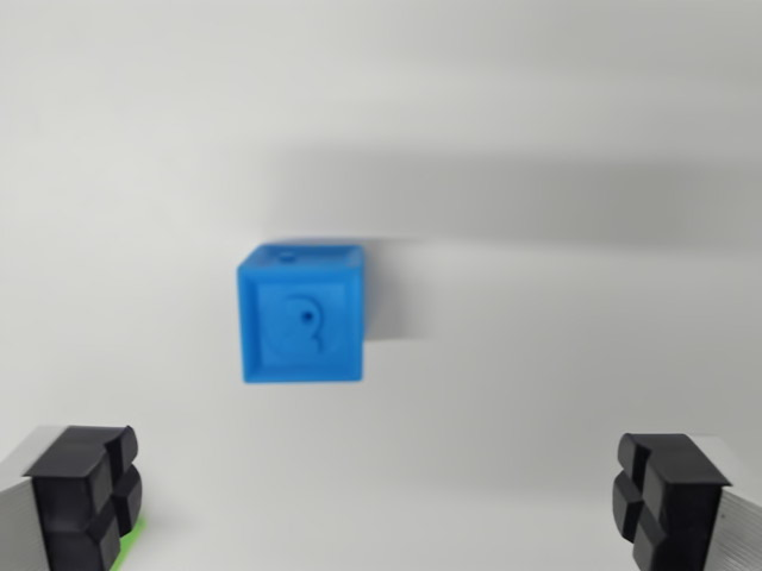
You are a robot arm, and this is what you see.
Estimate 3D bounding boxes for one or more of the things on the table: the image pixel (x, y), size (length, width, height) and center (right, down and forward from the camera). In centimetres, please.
blue cube block: [301, 307]; [5.5, 5.2, 5.0]; [-3.4, 1.0, 28.5] cm

